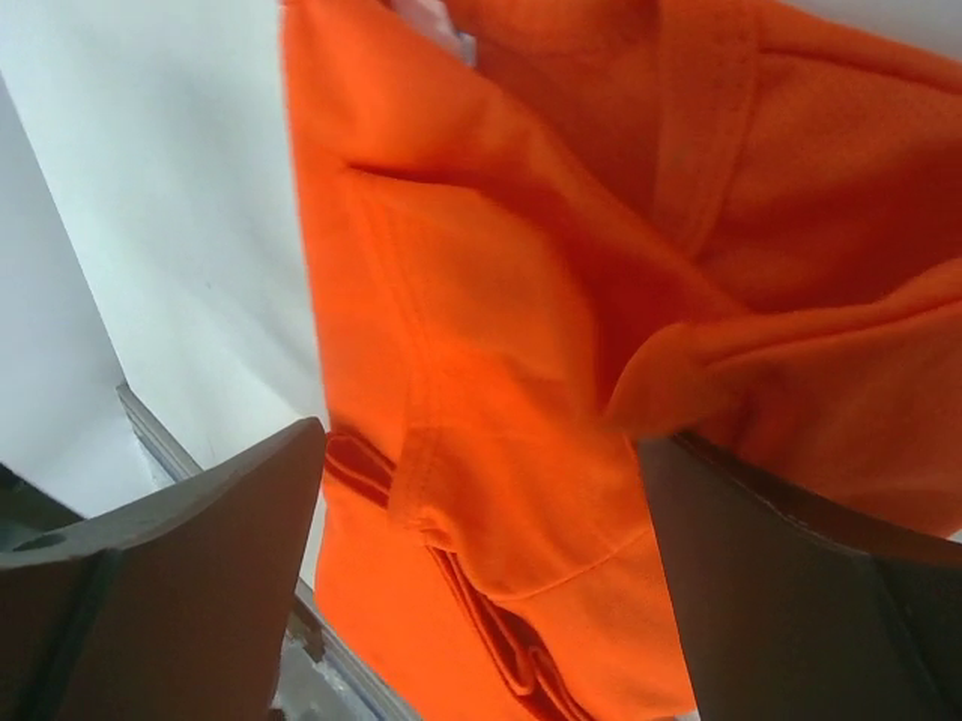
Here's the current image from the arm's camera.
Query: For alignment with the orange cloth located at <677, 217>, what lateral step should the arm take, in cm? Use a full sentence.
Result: Taken left-right from the claw, the orange cloth located at <677, 217> is located 4.0 cm to the right.
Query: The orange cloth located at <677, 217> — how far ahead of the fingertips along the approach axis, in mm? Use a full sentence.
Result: To be level with the orange cloth located at <677, 217>, the gripper must still advance 18 mm.
